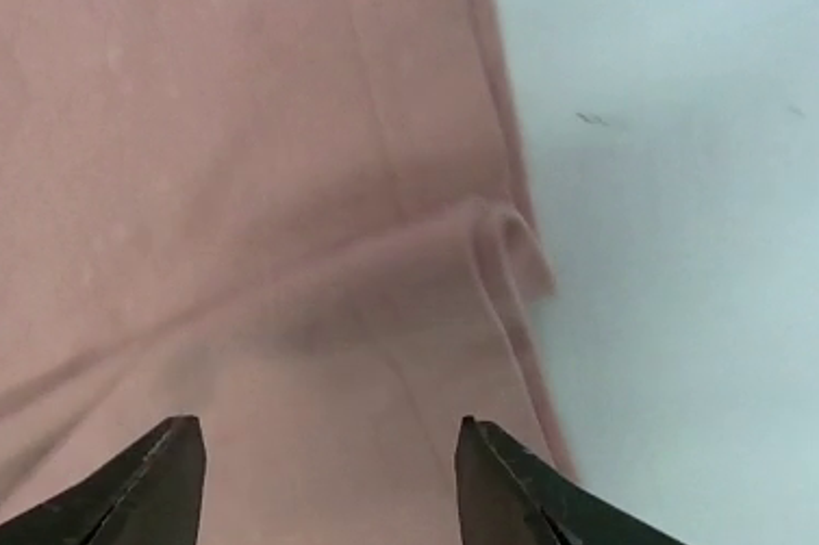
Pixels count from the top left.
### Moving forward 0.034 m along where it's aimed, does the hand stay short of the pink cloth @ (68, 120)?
yes

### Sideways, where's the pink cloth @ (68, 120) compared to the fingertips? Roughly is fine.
left: 0.06 m

